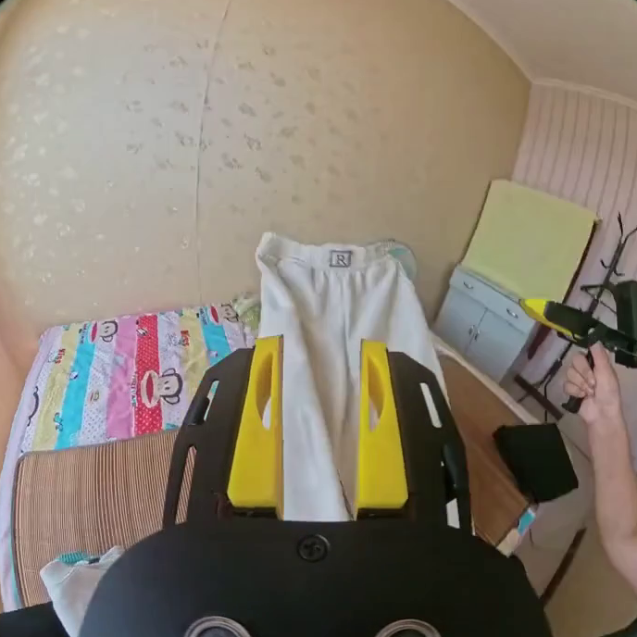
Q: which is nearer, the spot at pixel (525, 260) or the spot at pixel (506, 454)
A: spot at pixel (506, 454)
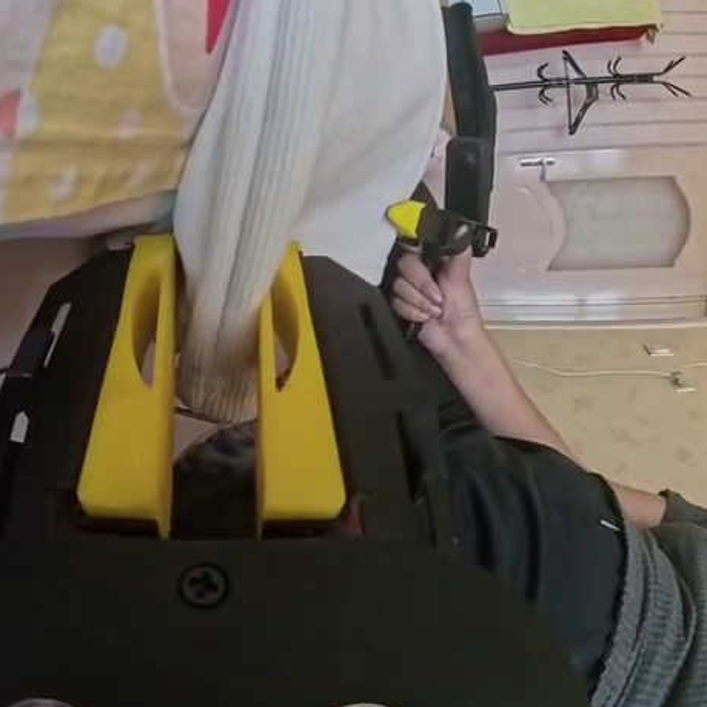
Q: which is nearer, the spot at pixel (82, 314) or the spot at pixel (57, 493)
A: spot at pixel (57, 493)
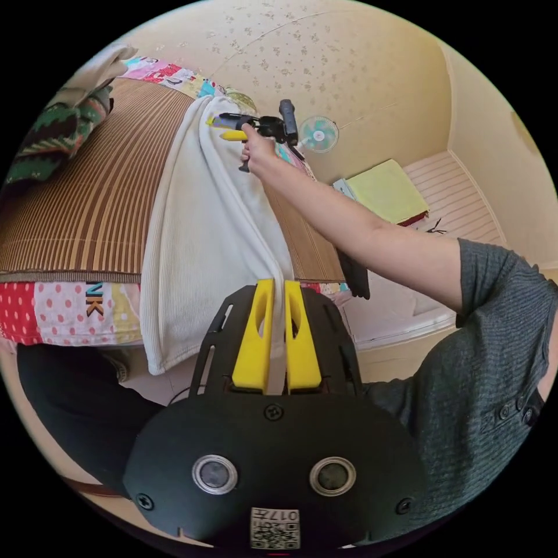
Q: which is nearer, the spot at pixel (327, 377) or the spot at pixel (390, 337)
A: spot at pixel (327, 377)
